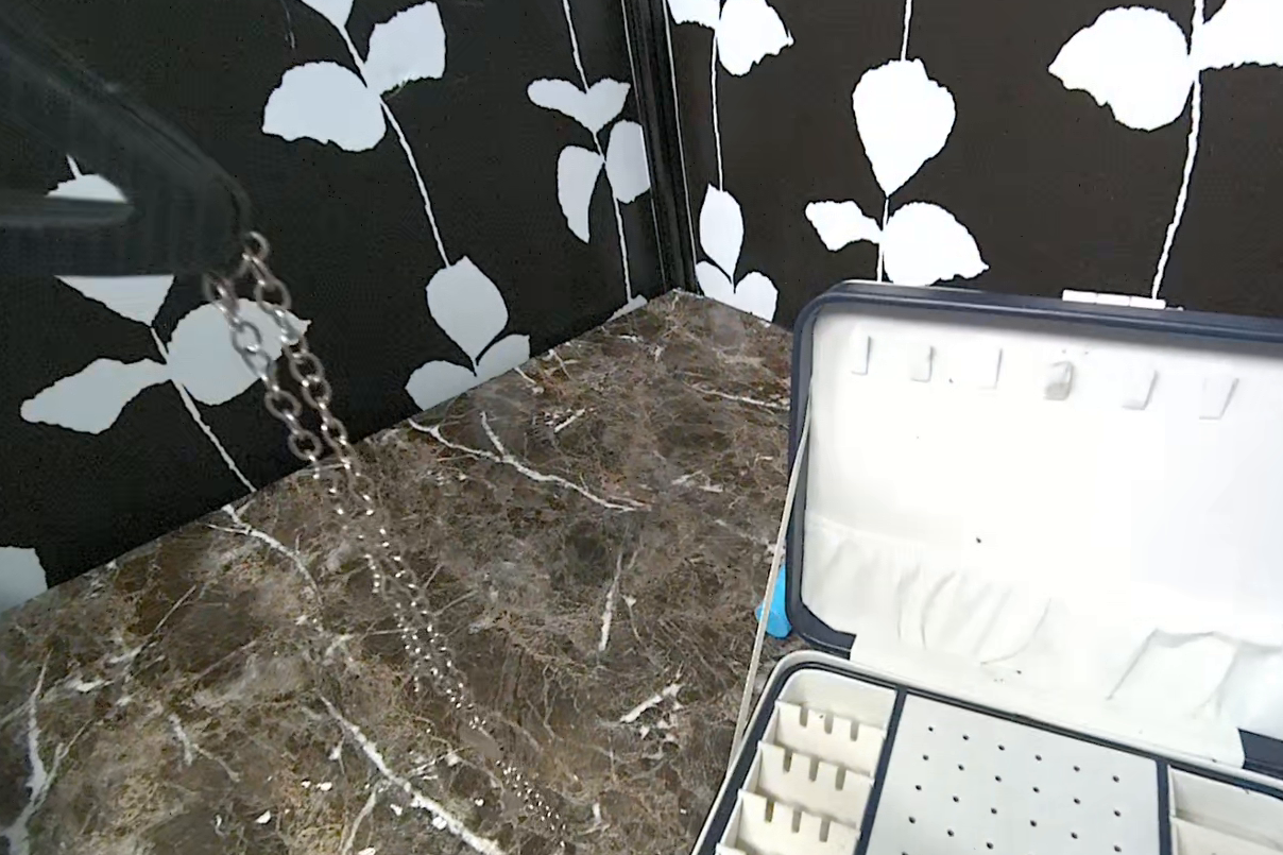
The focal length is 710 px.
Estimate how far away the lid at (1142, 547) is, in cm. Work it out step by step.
Physical size ≈ 17.1 cm
Edges: (1124, 739), (1165, 311)
Size in pixels = sqrt((1165 - 1124)^2 + (739 - 311)^2) = 430 px
Depth = focal length * physical size / size in pixels = 710 * 17.1 / 430 = 28.2 cm
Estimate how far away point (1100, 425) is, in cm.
26.3
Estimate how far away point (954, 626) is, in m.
0.327
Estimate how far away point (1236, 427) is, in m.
0.244
